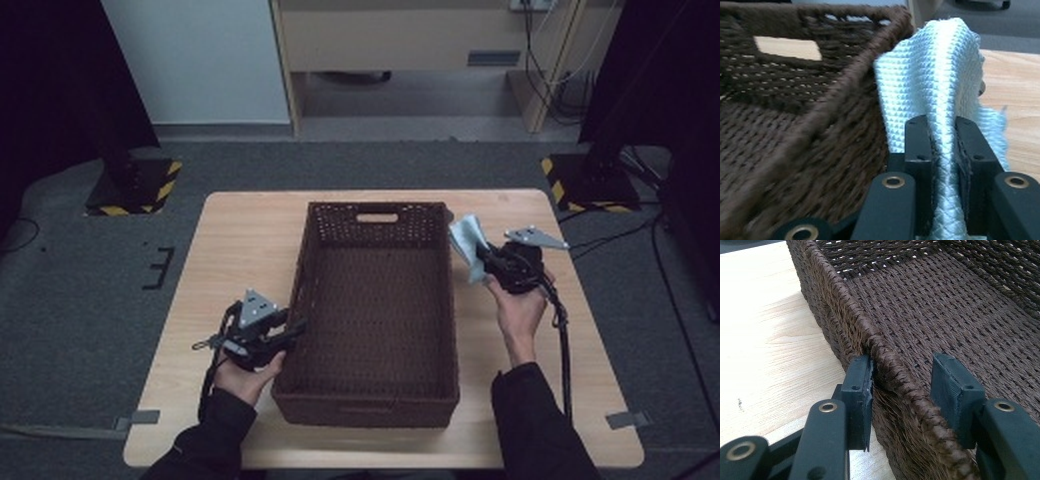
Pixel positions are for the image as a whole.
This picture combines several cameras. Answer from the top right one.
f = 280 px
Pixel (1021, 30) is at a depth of 146.8 cm.
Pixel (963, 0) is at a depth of 186.7 cm.
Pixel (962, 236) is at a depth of 7.8 cm.
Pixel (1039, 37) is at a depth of 139.0 cm.
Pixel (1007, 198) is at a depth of 5.9 cm.
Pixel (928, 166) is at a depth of 7.5 cm.
